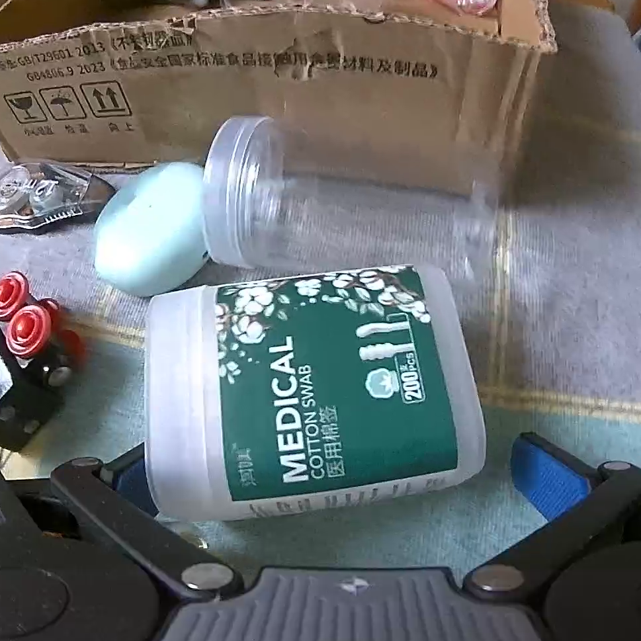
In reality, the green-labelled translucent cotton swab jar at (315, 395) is 8.2 centimetres wide.
